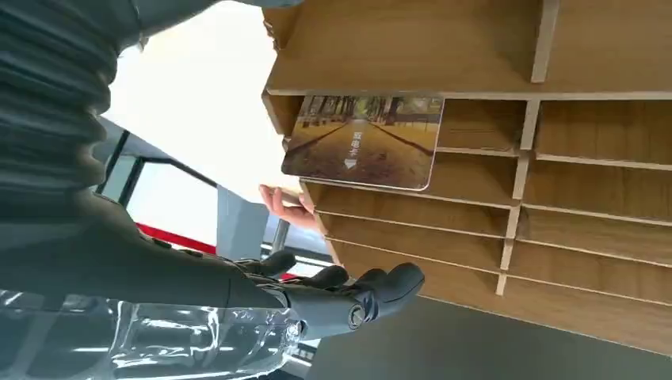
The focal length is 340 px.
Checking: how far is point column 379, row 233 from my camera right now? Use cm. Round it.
20 centimeters
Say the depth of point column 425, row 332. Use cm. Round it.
29 centimeters
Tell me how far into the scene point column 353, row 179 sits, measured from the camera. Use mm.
115 millimeters
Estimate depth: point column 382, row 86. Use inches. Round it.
5 inches
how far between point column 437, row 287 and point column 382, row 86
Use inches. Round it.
5 inches
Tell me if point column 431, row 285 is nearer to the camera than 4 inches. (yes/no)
no
